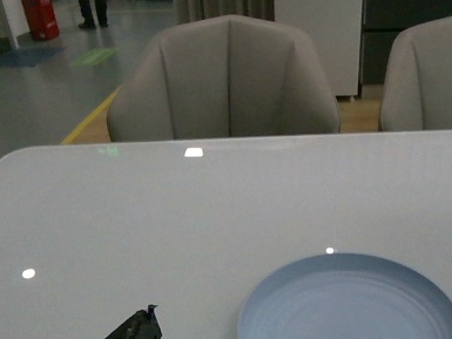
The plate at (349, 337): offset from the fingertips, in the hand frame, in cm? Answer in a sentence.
Getting the fingertips onto the plate at (349, 337) requires moving 4.1 cm to the right, 24.8 cm down and 23.0 cm forward.
